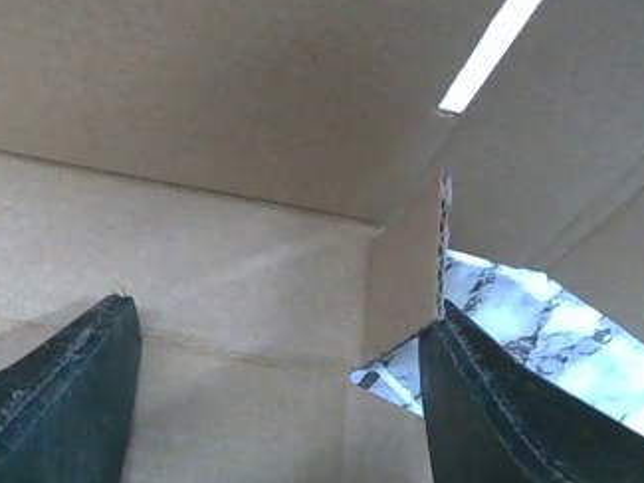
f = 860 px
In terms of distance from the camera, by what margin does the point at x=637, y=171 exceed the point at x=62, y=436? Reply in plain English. Roughly 4.3 cm.
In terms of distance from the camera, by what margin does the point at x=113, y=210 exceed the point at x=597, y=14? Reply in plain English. Roughly 4.6 cm.
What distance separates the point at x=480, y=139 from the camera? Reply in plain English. The camera is 14.5 cm from the point at x=480, y=139.
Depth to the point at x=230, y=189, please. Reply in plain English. Its depth is about 16.6 cm.
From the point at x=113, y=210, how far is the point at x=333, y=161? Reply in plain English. It comes to 4.3 cm.
